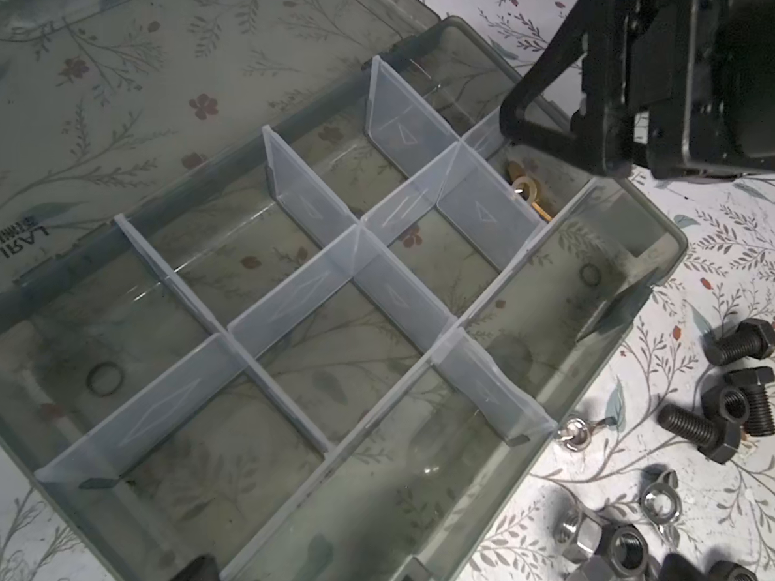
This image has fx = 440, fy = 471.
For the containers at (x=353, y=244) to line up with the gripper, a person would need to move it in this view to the right.
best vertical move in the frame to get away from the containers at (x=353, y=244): down
